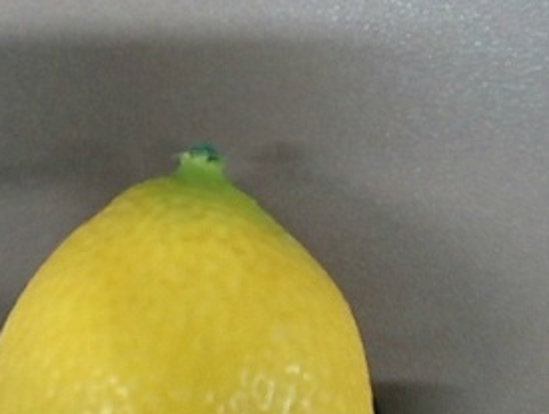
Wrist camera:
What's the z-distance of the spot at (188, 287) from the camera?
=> Looks like 11.9 cm.
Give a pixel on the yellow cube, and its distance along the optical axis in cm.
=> This photo doesn't show any yellow cube.
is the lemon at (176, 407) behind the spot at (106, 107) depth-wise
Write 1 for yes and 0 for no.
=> 0
